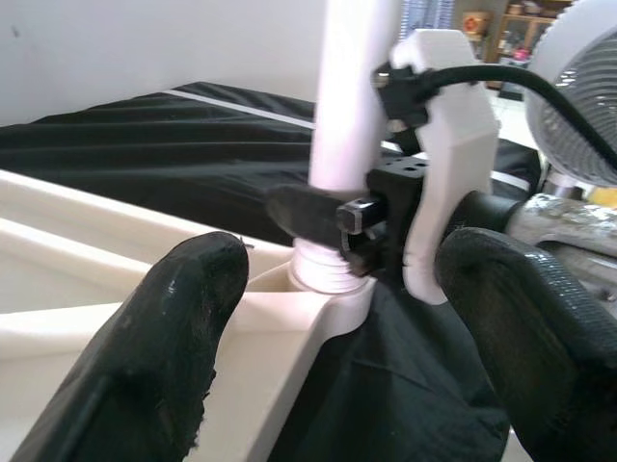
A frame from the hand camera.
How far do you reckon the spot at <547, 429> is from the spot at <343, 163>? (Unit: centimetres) 13.7 cm
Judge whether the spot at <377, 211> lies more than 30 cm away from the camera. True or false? false
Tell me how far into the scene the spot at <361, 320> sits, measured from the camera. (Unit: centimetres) 25.0 cm
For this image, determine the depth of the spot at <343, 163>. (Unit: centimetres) 18.2 cm
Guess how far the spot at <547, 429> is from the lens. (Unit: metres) 0.063 m
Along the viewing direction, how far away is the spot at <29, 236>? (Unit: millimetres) 270 mm
